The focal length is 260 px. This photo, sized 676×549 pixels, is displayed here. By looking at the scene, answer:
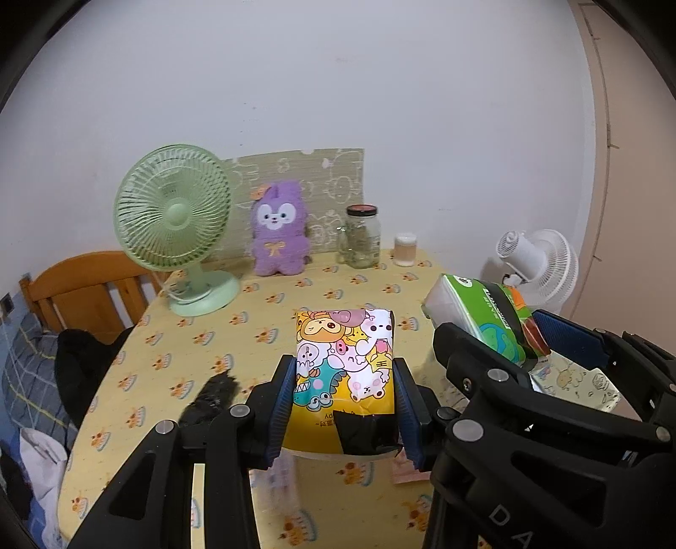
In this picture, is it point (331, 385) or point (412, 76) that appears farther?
point (412, 76)

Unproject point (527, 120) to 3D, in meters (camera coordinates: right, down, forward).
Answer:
(0.625, -0.585, 0.546)

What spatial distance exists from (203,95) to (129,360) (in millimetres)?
612

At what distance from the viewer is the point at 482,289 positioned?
0.112 m

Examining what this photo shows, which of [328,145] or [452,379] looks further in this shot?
[328,145]

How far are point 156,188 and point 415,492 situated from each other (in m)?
0.513

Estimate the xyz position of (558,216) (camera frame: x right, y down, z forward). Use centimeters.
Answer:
(88.7, -31.9, 74.4)

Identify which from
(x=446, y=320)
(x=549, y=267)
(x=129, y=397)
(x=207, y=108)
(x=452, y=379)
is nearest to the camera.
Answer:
(x=452, y=379)

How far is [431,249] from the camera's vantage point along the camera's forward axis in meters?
0.744

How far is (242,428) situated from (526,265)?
0.784m

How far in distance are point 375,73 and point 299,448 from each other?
728 mm

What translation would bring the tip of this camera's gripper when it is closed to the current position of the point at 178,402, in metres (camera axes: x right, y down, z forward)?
(-0.221, 0.111, 0.152)

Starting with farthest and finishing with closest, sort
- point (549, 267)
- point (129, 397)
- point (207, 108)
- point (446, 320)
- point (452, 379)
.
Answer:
1. point (549, 267)
2. point (207, 108)
3. point (129, 397)
4. point (446, 320)
5. point (452, 379)

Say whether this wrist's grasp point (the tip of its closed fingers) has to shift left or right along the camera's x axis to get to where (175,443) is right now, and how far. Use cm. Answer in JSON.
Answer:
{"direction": "left", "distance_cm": 4.9}

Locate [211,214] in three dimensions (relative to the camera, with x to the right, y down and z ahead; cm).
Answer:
(-21.7, -13.5, 38.2)

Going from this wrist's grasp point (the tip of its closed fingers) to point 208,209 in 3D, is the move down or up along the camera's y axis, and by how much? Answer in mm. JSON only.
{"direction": "up", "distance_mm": 176}

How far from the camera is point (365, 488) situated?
201 millimetres

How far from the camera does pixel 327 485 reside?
0.675ft

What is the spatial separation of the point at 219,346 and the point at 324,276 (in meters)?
0.286

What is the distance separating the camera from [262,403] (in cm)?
8.1

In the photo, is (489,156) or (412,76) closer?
(412,76)

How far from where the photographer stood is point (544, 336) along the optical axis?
111 mm

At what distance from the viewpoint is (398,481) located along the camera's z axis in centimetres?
20.3

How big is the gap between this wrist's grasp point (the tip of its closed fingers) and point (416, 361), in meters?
0.251

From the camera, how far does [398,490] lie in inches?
7.74

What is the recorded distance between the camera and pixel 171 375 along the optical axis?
32.4cm

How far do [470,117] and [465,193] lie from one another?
9.40 inches
